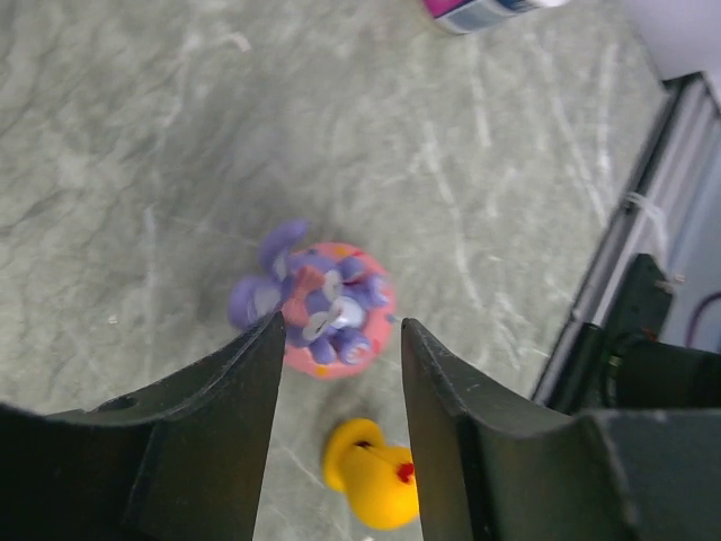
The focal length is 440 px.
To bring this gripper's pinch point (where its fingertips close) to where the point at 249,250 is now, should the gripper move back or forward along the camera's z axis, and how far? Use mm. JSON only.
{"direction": "forward", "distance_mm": 50}

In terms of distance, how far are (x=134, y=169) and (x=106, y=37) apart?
0.050 m

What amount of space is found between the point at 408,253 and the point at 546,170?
0.133 metres

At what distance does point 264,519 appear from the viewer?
0.691ft

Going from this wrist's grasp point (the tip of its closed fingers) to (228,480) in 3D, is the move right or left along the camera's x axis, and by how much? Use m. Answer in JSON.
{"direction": "left", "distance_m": 0.021}

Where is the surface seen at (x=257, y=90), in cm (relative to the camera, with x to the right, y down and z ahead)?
(-4.6, -8.2, 19.7)

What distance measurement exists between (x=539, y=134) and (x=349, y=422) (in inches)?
8.87

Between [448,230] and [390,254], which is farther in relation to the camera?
[448,230]

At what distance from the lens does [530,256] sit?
30.1cm

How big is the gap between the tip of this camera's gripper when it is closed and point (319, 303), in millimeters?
27

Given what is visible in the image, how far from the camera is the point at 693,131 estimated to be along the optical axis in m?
0.412

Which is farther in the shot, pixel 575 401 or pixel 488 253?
pixel 575 401

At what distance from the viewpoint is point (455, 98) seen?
0.847 ft

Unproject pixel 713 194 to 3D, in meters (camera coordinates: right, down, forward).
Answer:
(0.358, -0.080, 0.441)

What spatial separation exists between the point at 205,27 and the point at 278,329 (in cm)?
13.5

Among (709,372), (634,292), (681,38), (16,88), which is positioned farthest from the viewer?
(681,38)

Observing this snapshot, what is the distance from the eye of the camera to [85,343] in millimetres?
168

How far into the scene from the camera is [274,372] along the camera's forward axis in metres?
0.136

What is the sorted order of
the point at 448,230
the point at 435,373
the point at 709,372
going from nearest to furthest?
the point at 435,373 < the point at 448,230 < the point at 709,372

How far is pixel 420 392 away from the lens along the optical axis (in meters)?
0.097

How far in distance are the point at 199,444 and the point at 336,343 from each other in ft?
0.372

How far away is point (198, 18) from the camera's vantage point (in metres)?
0.183

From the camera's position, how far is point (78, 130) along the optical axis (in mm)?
163

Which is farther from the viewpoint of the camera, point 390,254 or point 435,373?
point 390,254

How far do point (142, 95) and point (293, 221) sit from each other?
80mm

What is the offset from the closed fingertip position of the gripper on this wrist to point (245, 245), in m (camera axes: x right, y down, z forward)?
(-0.045, -0.030, 0.049)

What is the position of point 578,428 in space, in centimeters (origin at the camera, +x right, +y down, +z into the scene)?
(1.8, 1.2, 3.5)
